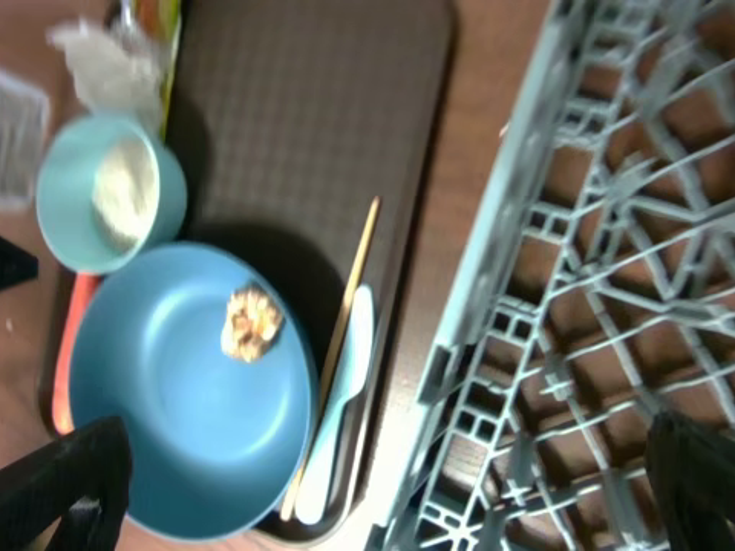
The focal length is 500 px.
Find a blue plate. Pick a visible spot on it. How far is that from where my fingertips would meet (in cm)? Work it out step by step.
Where the fingertips would meet: pixel (392, 455), depth ≈ 9.5 cm
Blue plate: pixel (216, 412), depth ≈ 38.2 cm
Ahead = object depth - fingertip depth = 38.2 - 9.5 = 28.7 cm
Right of the fingertips ≈ -13.6 cm
Down from the fingertips ≈ 7.3 cm
Total distance = sqrt(ahead^2 + right^2 + down^2) = sqrt(28.7^2 + (-13.6)^2 + 7.3^2) = 32.6 cm
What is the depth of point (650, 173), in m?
0.293
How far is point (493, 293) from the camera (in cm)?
28.5
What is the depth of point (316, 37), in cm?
37.0
